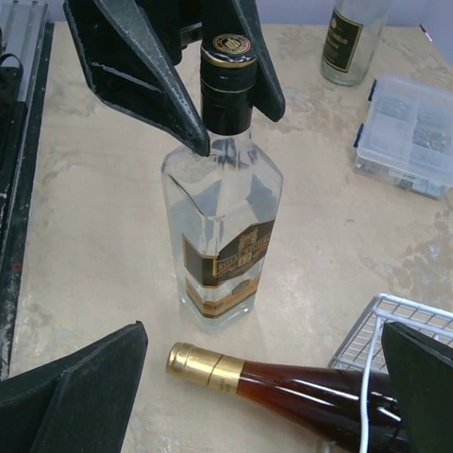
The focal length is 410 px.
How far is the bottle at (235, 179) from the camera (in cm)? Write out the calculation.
Real size ≈ 7.9 cm
Edge pixels: (164, 189), (281, 174)
Size in the image = sqrt((281 - 164)^2 + (189 - 174)^2) = 118 px
Depth = focal length * real size / size in the image = 410 * 7.9 / 118 = 27.4 cm
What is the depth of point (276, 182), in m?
0.275
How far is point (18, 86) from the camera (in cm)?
57.2
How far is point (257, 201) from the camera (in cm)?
26.5
